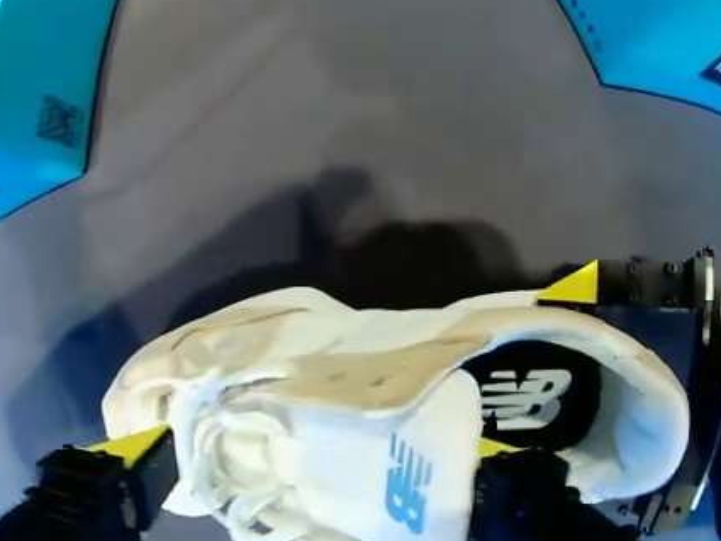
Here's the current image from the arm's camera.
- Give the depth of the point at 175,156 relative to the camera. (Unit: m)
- Somewhere near 0.221 metres.
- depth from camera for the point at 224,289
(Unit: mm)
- Around 212 millimetres.
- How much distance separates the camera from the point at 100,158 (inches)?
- Looks like 9.1 inches.
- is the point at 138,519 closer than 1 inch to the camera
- No
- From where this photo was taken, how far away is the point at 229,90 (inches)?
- 8.6 inches from the camera.
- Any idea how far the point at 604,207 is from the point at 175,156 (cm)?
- They're about 28.8 centimetres apart.
